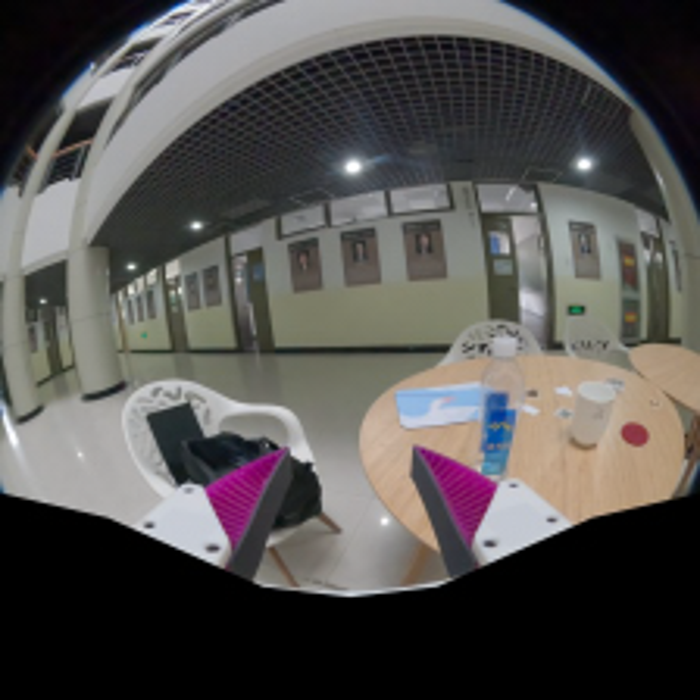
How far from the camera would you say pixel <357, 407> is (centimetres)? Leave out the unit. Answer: 255.0
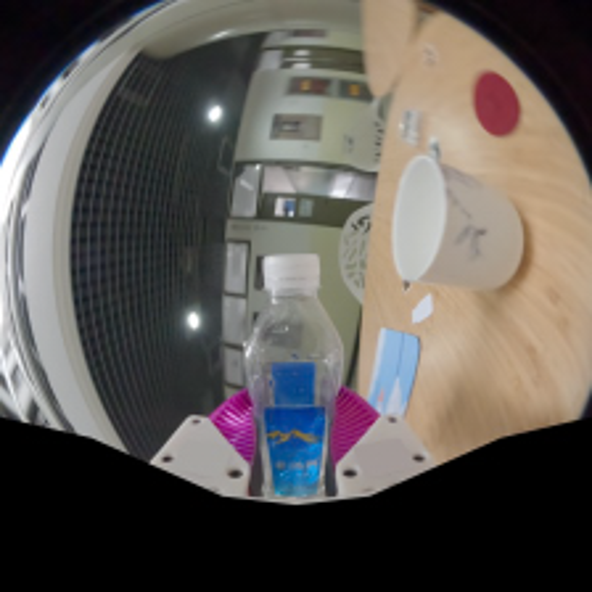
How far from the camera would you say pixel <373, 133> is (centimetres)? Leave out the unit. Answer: 128.1
